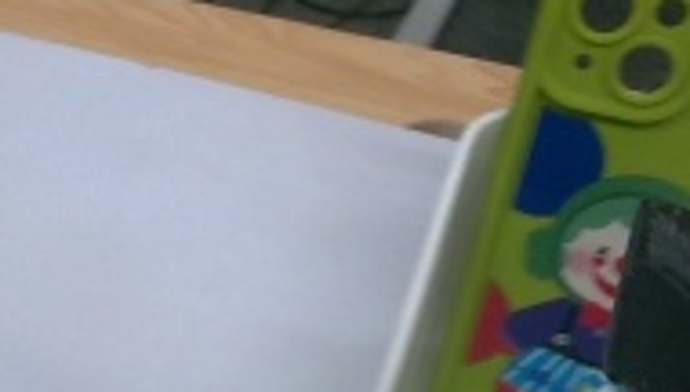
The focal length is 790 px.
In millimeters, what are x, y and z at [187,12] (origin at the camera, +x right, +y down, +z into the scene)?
(-97, -113, 478)

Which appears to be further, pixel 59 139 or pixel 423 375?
pixel 59 139

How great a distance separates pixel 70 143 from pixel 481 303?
0.685 feet

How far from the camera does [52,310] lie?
0.285 meters

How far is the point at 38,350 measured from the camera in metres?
0.272

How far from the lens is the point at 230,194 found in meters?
0.338

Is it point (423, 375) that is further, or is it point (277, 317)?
point (277, 317)

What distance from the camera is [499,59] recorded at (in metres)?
1.574

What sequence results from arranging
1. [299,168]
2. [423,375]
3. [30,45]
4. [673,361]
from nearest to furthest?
1. [673,361]
2. [423,375]
3. [299,168]
4. [30,45]

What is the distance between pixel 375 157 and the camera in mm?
364

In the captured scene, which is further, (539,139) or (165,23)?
(165,23)

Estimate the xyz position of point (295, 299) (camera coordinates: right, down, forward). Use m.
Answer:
(-0.019, 0.039, 0.301)

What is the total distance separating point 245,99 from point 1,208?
5.12 inches

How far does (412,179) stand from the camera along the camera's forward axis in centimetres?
35.5

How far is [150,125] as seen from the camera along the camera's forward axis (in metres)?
0.367

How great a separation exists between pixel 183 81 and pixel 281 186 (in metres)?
0.091

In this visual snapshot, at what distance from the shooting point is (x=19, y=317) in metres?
0.281

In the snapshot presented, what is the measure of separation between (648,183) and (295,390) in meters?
0.127

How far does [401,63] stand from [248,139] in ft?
0.412

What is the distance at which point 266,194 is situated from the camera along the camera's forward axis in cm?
34.0

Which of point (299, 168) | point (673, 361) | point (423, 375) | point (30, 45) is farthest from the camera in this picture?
point (30, 45)

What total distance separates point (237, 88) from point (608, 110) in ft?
0.701

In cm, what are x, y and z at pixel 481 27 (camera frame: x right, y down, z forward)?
(26.0, -33.7, 165.2)
